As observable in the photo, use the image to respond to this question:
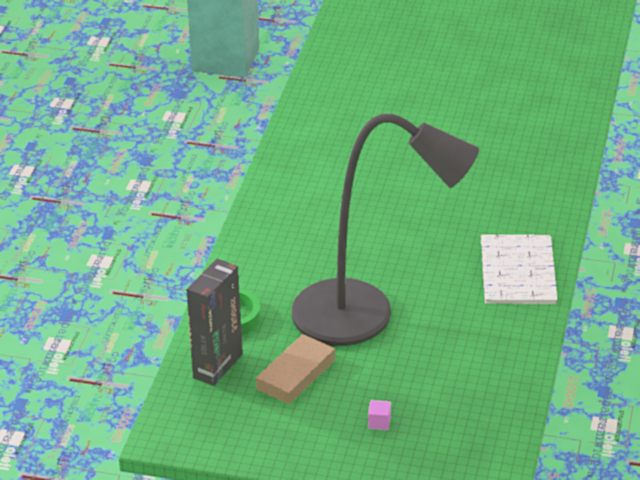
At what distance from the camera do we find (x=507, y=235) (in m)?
3.417

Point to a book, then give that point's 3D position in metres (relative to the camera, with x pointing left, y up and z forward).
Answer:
(518, 269), at (-0.329, -0.049, 3.344)

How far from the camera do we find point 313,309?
325.8 cm

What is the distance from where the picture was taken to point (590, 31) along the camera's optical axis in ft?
12.915

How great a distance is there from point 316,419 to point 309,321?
0.211 metres

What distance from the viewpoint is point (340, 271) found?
3207 mm

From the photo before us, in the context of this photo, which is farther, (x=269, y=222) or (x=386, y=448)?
(x=269, y=222)

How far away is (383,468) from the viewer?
2.994 metres

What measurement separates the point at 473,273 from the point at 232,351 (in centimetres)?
45.1

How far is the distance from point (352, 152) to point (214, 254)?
44.1 centimetres

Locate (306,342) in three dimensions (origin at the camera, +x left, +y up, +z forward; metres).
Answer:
(0.021, -0.162, 3.183)

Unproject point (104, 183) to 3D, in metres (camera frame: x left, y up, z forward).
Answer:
(0.544, 0.143, 5.095)

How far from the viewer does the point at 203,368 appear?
123.26 inches

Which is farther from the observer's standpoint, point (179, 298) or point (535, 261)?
point (179, 298)

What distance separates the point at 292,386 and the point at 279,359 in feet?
0.218

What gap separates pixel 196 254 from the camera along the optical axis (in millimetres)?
4861

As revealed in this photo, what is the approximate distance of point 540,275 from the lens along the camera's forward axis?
3.331 m

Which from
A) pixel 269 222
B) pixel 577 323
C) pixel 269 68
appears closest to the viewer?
pixel 269 222
